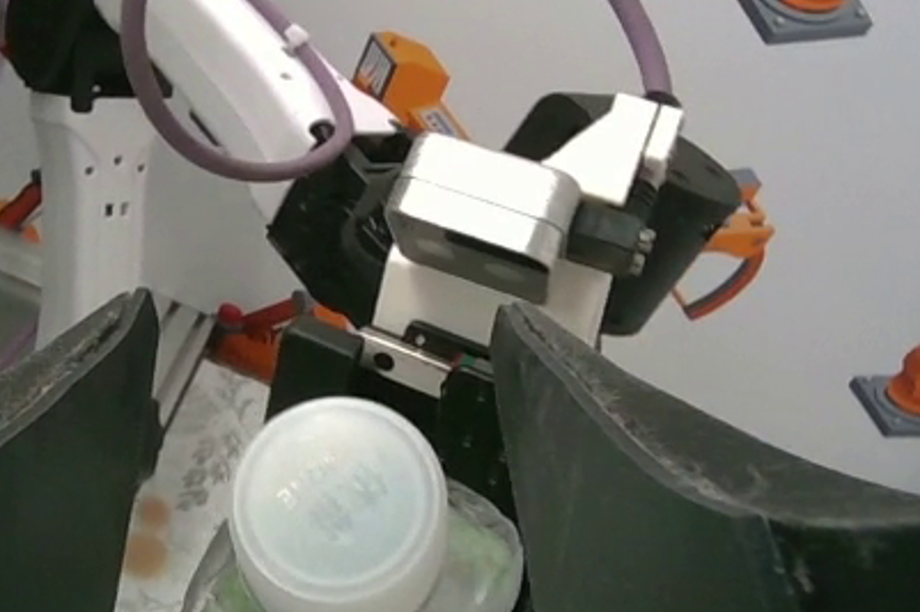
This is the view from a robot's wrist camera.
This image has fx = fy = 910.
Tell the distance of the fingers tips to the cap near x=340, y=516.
approx 3.3 cm
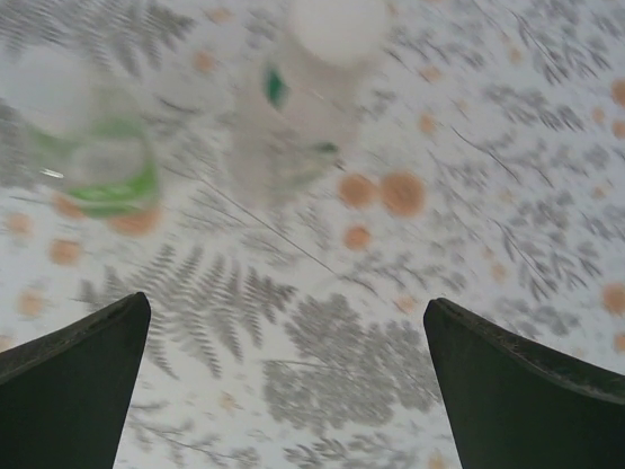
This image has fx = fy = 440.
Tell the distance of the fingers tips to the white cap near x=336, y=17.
approx 10.0 cm
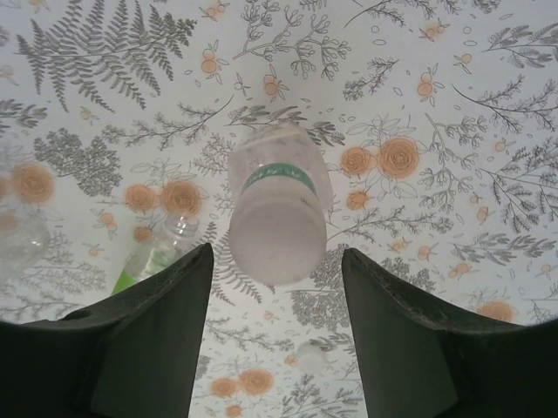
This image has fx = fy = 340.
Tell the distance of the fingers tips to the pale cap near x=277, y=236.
approx 1.9 cm
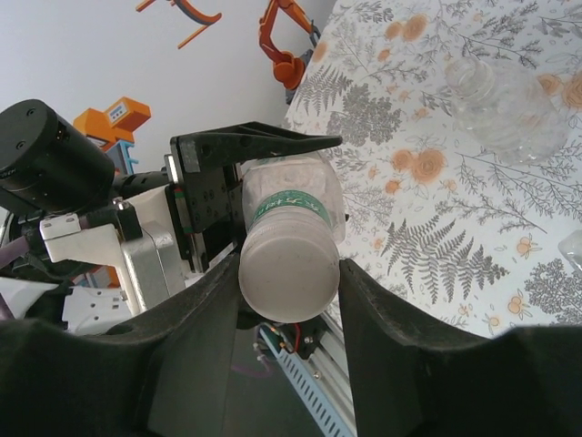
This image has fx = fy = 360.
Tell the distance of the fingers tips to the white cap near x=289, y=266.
approx 1.5 cm
